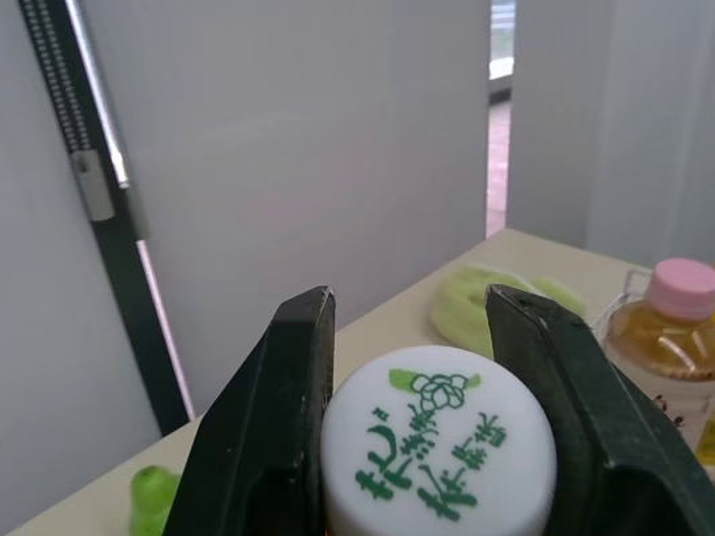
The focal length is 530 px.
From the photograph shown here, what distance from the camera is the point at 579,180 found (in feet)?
2.995

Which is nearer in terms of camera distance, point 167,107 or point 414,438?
point 414,438

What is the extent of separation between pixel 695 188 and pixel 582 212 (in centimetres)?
29.1

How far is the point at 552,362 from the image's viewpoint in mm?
71

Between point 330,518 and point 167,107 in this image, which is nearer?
point 330,518

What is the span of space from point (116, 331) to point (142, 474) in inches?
9.55

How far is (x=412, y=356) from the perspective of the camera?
0.079m

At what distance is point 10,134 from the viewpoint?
49.7 centimetres

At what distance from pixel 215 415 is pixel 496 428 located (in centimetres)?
3.6

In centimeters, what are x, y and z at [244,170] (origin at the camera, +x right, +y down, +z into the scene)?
(-14.8, -13.0, 68.8)

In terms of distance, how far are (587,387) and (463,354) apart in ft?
0.062

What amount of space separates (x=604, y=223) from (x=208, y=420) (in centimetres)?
101.6

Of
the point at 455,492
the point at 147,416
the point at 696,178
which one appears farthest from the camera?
the point at 696,178

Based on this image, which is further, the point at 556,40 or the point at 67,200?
the point at 556,40

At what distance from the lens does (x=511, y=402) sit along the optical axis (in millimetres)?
71

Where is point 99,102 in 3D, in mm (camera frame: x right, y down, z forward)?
(-267, -172, 536)

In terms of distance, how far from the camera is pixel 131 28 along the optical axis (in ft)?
1.770

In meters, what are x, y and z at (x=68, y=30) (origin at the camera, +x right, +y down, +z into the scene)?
(-0.277, -0.228, 0.493)

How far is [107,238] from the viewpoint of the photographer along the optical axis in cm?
59.3

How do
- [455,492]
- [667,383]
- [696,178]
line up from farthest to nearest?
1. [696,178]
2. [667,383]
3. [455,492]

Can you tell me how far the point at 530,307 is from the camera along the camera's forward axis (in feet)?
0.276

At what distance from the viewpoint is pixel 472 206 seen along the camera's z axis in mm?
1018

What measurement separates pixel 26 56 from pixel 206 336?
406 mm
